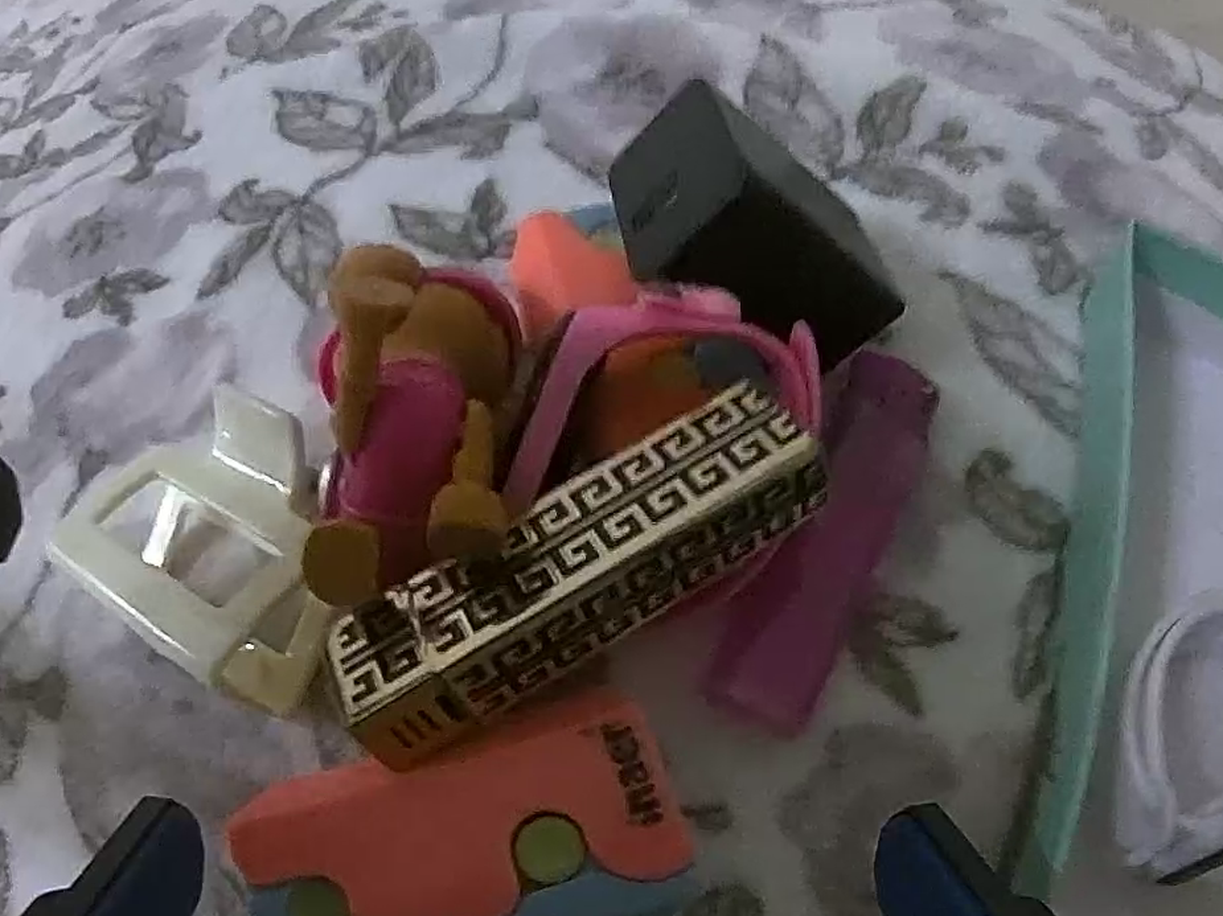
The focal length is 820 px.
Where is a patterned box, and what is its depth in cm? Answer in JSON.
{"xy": [586, 562], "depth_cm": 11.5}
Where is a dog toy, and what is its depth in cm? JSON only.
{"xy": [414, 417], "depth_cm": 12.1}
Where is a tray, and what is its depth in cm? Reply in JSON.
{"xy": [1095, 562], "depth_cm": 11.8}
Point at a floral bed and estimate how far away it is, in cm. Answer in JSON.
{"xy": [17, 192], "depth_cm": 24.1}
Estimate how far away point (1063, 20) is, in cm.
21.9
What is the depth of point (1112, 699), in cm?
12.6
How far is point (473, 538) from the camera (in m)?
0.114
